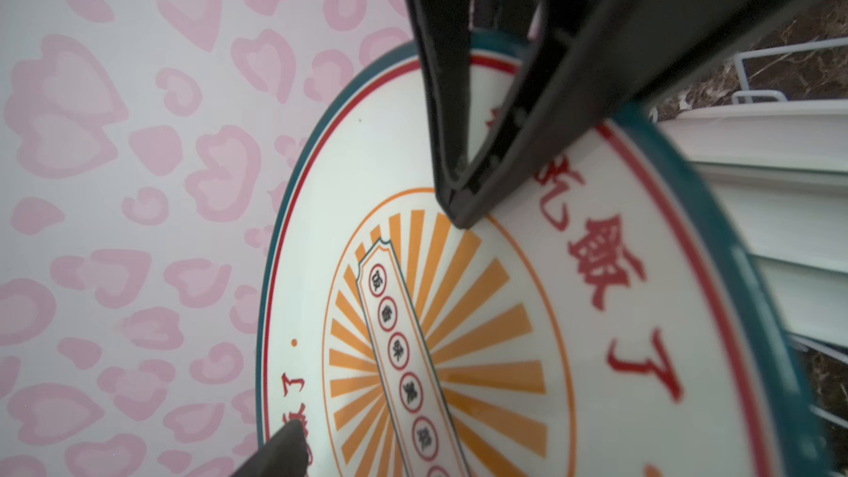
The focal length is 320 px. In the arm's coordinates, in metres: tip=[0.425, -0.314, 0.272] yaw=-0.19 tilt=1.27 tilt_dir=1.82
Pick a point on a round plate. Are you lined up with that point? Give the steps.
Round plate: pixel (532, 375)
Where the gripper would land if lowered vertically: (481, 438)
Error right in the picture ≈ 0.025 m
Error up in the picture ≈ 0.013 m
Picture right, in the arm's axes = (cos(yaw), sin(yaw)) = (cos(-0.19), sin(-0.19)) = (0.982, -0.189)
Picture up, in the arm's axes = (-sin(yaw), cos(yaw)) = (0.189, 0.982)
Move = error right × picture right + error up × picture up = 0.025 × (0.982, -0.189) + 0.013 × (0.189, 0.982) = (0.027, 0.008) m
Goal = tip + move = (0.425, -0.314) + (0.027, 0.008) = (0.452, -0.306) m
Distance to move = √(0.027² + 0.008²) = 0.028 m
Lined up (within 0.02 m)? 0.028 ≥ 0.02, so no
